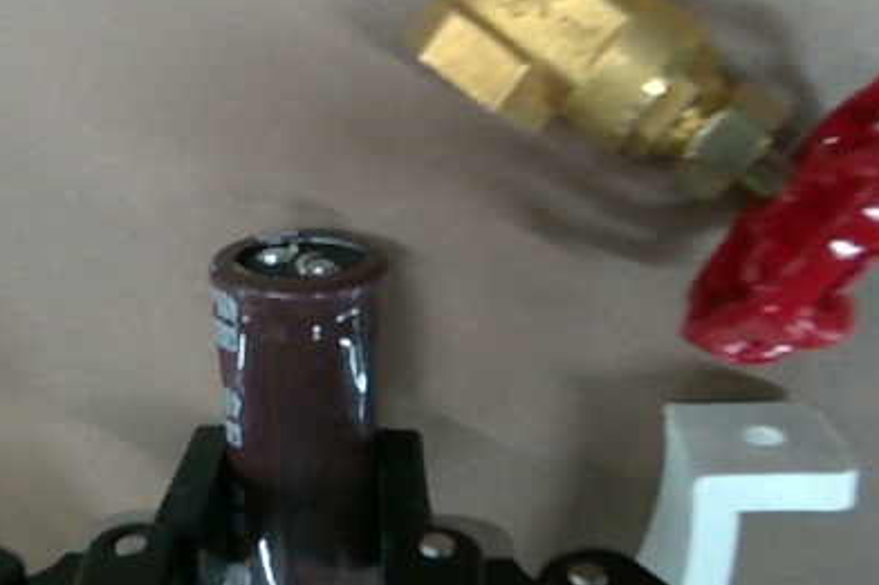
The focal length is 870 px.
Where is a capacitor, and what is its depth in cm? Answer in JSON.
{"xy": [301, 420], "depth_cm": 13.8}
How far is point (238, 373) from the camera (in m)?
0.139
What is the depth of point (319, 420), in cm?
13.9
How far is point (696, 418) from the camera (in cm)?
15.5
